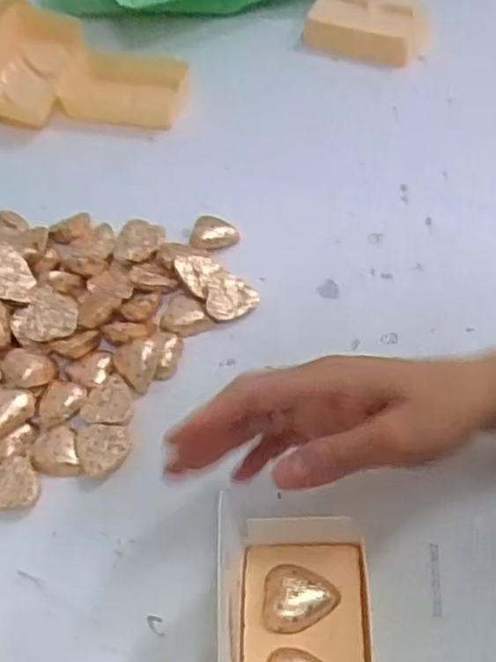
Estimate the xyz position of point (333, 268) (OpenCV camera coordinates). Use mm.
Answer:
(60, -41, 467)

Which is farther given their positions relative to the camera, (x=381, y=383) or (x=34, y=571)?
(x=34, y=571)

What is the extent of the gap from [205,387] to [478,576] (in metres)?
0.196

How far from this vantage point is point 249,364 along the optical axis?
0.425 m

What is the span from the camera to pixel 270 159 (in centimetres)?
54.2

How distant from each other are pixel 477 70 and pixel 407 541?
42.2 centimetres

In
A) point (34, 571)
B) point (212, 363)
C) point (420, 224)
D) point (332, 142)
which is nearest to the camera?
point (34, 571)

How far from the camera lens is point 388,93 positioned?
0.576 meters

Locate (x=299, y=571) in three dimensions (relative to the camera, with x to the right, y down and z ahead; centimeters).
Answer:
(2.4, 11.6, 30.4)

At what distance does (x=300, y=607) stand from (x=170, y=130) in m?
0.420

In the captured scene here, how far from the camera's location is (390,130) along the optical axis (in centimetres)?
55.1

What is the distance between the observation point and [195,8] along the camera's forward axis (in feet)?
2.208

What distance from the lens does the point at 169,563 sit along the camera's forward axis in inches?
13.63

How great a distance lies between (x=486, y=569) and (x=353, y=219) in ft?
0.881

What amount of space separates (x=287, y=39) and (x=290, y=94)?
8.5 centimetres

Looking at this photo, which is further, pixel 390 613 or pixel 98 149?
pixel 98 149

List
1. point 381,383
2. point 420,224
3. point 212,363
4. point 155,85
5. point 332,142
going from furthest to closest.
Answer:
point 155,85 > point 332,142 > point 420,224 > point 212,363 > point 381,383

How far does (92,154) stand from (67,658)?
0.395 meters

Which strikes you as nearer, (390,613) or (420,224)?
(390,613)

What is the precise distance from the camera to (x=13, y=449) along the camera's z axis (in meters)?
0.398

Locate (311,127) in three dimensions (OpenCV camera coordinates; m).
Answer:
(0.053, -0.158, 0.560)

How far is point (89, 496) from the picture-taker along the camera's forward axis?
37.6cm

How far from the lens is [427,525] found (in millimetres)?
342
